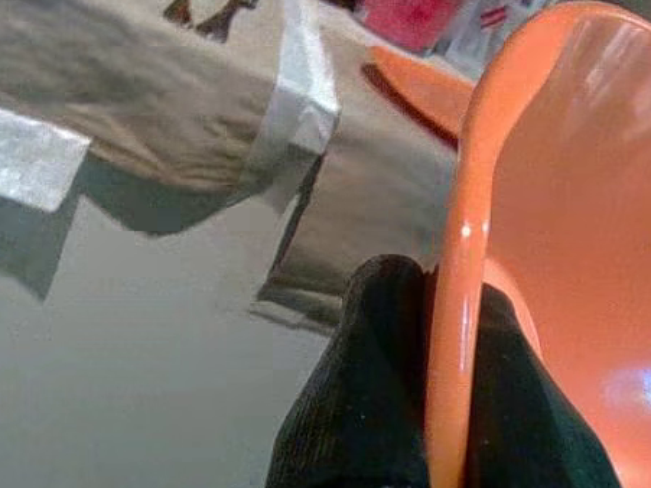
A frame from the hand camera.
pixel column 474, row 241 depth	7 cm
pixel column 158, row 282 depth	48 cm
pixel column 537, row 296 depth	19 cm
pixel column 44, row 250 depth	46 cm
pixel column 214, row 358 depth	53 cm
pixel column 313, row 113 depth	39 cm
